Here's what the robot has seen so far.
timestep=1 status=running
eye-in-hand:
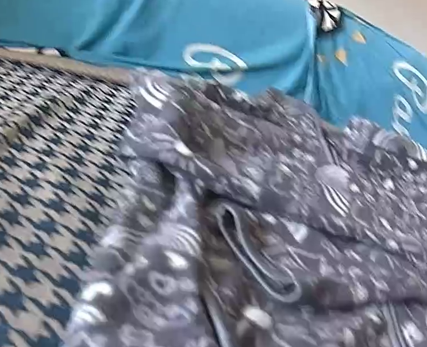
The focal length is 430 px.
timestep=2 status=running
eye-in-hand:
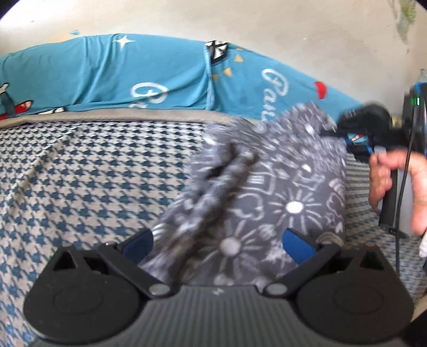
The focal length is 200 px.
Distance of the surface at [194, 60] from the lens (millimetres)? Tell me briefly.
Somewhere near 348 millimeters.
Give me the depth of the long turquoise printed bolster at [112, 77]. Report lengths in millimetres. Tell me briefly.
Roughly 311 millimeters.
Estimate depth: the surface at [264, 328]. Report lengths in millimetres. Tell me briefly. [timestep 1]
It's 202 millimeters away.
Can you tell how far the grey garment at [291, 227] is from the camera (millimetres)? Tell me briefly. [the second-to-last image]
It's 300 millimeters away.
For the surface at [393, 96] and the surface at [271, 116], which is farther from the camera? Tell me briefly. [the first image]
I'd go with the surface at [393, 96].
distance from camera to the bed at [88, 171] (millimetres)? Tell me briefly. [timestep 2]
Looks like 226 millimeters.
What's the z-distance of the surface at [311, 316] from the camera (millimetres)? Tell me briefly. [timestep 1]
Its depth is about 226 millimeters.
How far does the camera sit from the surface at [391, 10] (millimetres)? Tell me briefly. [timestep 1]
Roughly 626 millimeters.
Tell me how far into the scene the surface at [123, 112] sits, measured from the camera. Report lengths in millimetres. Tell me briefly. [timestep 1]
Roughly 410 millimeters from the viewpoint.
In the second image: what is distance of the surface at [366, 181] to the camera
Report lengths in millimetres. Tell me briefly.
About 419 millimeters.
